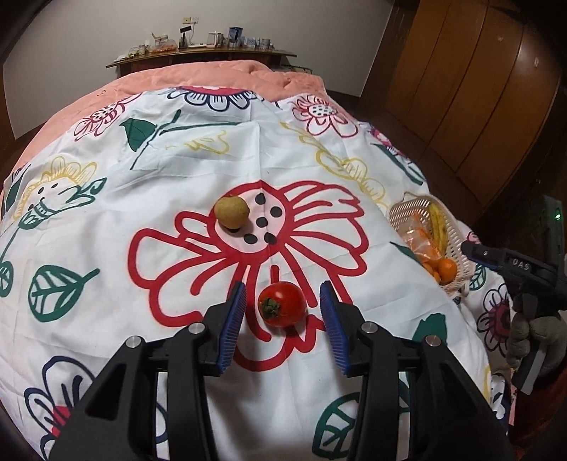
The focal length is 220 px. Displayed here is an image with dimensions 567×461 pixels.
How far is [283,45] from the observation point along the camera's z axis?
78.98 inches

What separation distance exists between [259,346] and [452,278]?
32.4 cm

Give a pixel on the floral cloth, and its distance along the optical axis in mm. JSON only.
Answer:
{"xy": [177, 177], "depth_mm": 190}

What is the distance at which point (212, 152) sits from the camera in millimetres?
215

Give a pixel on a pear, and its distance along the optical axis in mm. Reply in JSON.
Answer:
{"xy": [232, 211], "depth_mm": 169}

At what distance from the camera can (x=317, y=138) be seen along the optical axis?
0.444 meters

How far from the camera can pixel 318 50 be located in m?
2.153

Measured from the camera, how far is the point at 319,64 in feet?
7.663

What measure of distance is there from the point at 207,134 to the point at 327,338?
0.796ft

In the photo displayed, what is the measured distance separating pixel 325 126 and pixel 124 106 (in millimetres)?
480

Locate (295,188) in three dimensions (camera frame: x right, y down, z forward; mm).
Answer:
(14, -43, 213)

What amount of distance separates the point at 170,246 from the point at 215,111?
0.311 m

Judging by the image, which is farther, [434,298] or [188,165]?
[188,165]

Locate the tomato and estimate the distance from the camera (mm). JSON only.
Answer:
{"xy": [282, 304], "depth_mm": 118}

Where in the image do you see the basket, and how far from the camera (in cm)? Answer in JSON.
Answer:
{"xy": [457, 248], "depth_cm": 29.0}

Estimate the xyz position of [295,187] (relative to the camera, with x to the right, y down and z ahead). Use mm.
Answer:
(14, -45, 214)

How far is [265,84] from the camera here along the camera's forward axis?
602 millimetres

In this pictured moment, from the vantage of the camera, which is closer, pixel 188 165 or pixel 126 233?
pixel 126 233

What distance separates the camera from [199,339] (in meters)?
0.071

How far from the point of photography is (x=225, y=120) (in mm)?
354

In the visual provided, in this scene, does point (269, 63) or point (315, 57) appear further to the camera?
point (315, 57)
